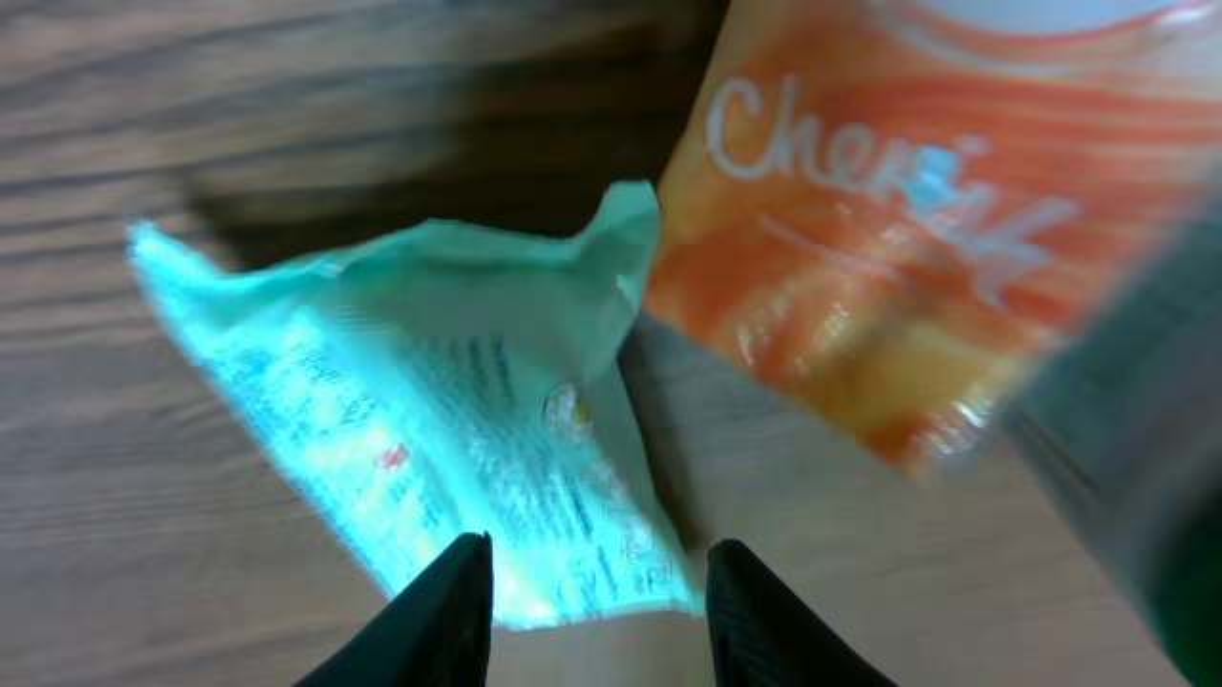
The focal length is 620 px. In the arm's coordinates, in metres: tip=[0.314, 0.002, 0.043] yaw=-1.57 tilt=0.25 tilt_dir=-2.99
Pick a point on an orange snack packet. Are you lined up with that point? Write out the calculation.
Orange snack packet: at (888, 249)
Going straight down, the gripper lands at: (601, 462)
Offset right in the image ≈ 0.035 m
Offset up in the image ≈ 0.049 m
Image right, in the arm's axes = (cos(yaw), sin(yaw)) = (cos(-1.57), sin(-1.57)) = (0.001, -1.000)
Image up, in the arm's axes = (-sin(yaw), cos(yaw)) = (1.000, 0.001)
Move = offset right × image right + offset up × image up = 0.035 × (0.001, -1.000) + 0.049 × (1.000, 0.001) = (0.049, -0.035) m
Target = tip + move = (0.314, 0.002) + (0.049, -0.035) = (0.363, -0.033) m
Length of the move = √(0.049² + (-0.035)²) = 0.060 m
Lined up (within 0.02 m)? 0.060 ≥ 0.02, so no
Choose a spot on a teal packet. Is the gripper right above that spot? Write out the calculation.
Teal packet: at (440, 439)
Going straight down, the gripper lands at: (601, 462)
Offset right in the image ≈ -0.028 m
Offset up in the image ≈ 0.006 m
Image right, in the arm's axes = (cos(yaw), sin(yaw)) = (cos(-1.57), sin(-1.57)) = (0.001, -1.000)
Image up, in the arm's axes = (-sin(yaw), cos(yaw)) = (1.000, 0.001)
Move = offset right × image right + offset up × image up = -0.028 × (0.001, -1.000) + 0.006 × (1.000, 0.001) = (0.006, 0.028) m
Target = tip + move = (0.314, 0.002) + (0.006, 0.028) = (0.320, 0.030) m
Length of the move = √(0.006² + 0.028²) = 0.029 m
Lined up (within 0.02 m)? 0.029 ≥ 0.02, so no
